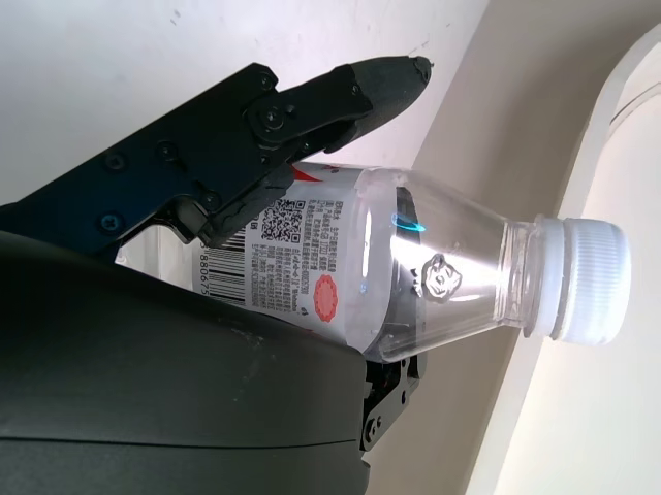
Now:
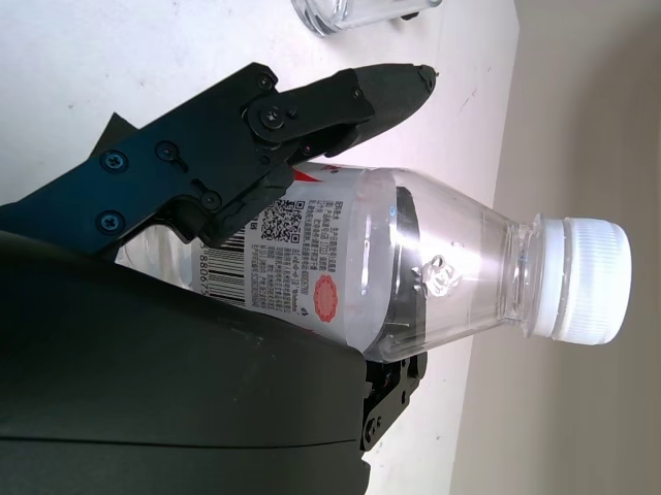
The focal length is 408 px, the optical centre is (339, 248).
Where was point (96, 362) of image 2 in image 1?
on the gripper
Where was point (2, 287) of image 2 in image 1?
on the gripper
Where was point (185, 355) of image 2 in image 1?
on the gripper
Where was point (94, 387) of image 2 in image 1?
on the gripper
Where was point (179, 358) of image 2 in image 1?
on the gripper
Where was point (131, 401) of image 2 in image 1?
on the gripper
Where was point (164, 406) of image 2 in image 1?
on the gripper
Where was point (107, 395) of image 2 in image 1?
on the gripper
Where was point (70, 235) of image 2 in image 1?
on the gripper
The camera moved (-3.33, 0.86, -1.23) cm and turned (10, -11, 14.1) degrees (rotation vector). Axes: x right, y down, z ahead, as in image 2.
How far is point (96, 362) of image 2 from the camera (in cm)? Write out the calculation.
Match in image 1: it moves with the camera, so can't triangulate
Depth ≈ 5.1 cm
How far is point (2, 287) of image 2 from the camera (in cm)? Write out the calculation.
Match in image 1: it moves with the camera, so can't triangulate
Depth ≈ 4.5 cm
